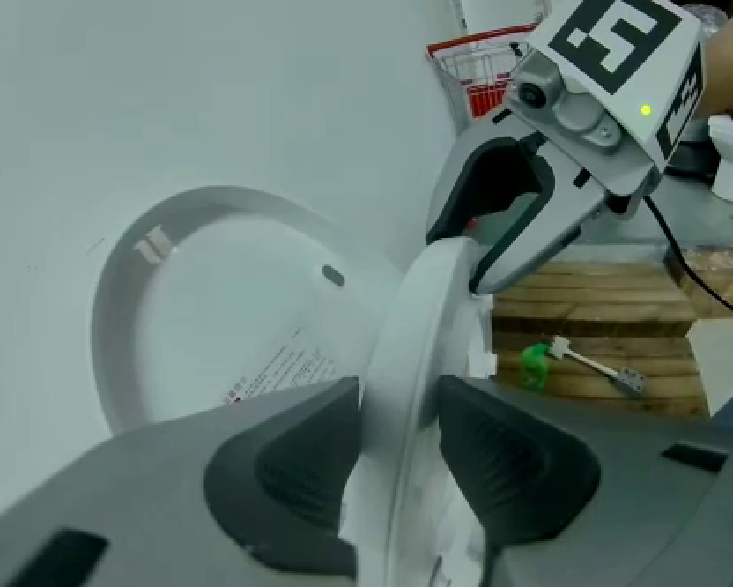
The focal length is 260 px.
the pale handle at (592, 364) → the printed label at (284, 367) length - 40.1 in
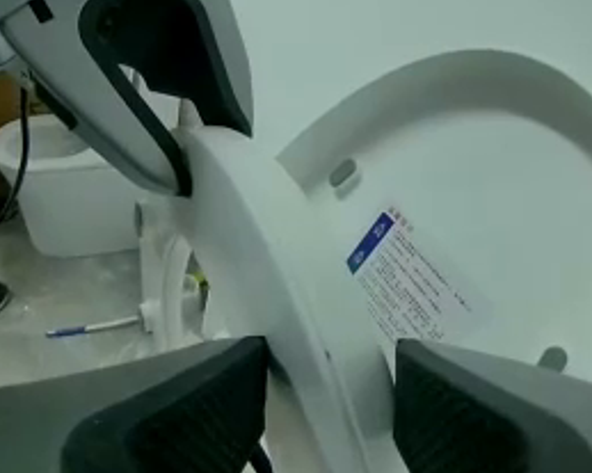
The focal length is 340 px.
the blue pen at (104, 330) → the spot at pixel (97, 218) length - 14.5 in
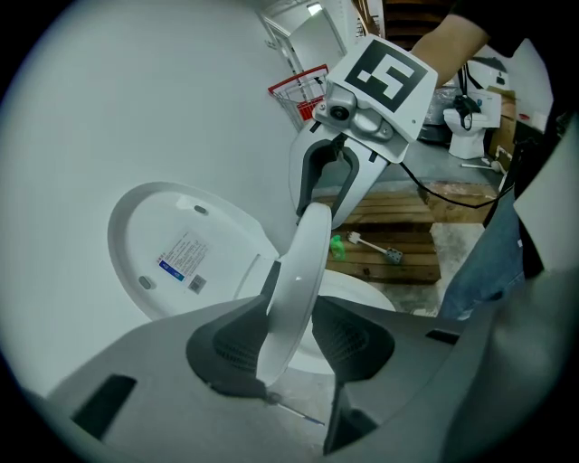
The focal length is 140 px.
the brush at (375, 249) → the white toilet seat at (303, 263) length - 36.4 in
